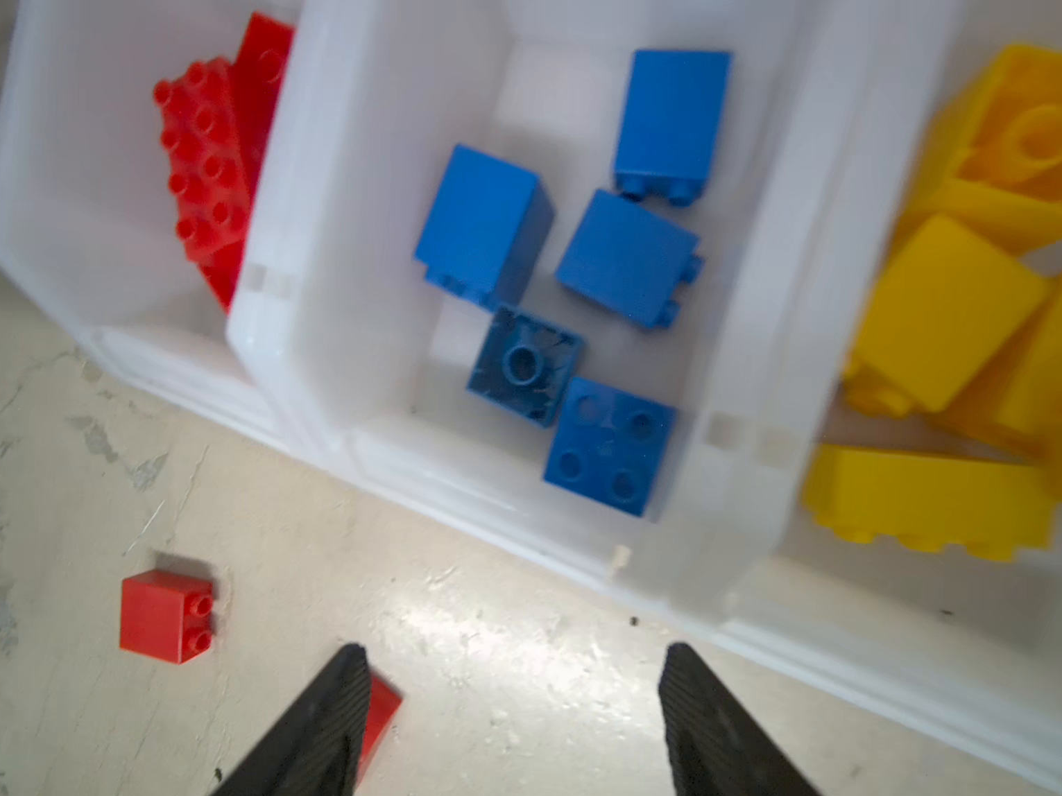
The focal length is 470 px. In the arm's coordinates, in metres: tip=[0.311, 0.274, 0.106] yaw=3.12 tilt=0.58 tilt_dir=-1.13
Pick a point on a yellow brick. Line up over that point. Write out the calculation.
Yellow brick: pixel (1029, 145)
Spot straight below the gripper: (576, 558)
Offset right in the picture ≈ 0.116 m
Offset up in the picture ≈ 0.110 m
Picture right, in the arm's axes = (cos(yaw), sin(yaw)) = (cos(3.12), sin(3.12)) = (-1.000, 0.022)
Picture up, in the arm's axes = (-sin(yaw), cos(yaw)) = (-0.022, -1.000)
Move = offset right * picture right + offset up * picture up = 0.116 * (-1.000, 0.022) + 0.110 * (-0.022, -1.000) = (-0.118, -0.107) m
New position = tip + move = (0.311, 0.274) + (-0.118, -0.107) = (0.193, 0.167) m
Distance to move = sqrt((-0.118)^2 + (-0.107)^2) = 0.159 m
Lined up already (within 0.02 m)? 0.159 >= 0.02, so no
